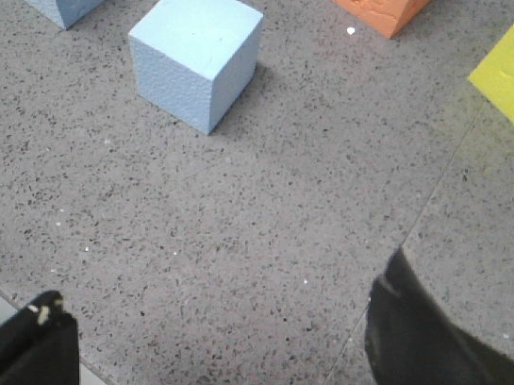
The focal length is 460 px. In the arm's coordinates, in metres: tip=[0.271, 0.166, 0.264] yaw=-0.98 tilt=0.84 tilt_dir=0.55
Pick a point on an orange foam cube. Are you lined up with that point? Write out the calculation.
Orange foam cube: at (387, 2)
Spot straight below the gripper: (209, 382)
Gap right in the picture ≈ 0.129 m
Gap up in the picture ≈ 0.247 m
Picture right, in the arm's axes = (cos(yaw), sin(yaw)) = (cos(-0.98), sin(-0.98)) = (0.557, -0.830)
Picture up, in the arm's axes = (-sin(yaw), cos(yaw)) = (0.830, 0.557)
Move = gap right × picture right + gap up × picture up = 0.129 × (0.557, -0.830) + 0.247 × (0.830, 0.557) = (0.277, 0.031) m
Target = tip + move = (0.271, 0.166) + (0.277, 0.031) = (0.548, 0.197) m
Length of the move = √(0.277² + 0.031²) = 0.279 m
Lined up (within 0.02 m)? 0.279 ≥ 0.02, so no
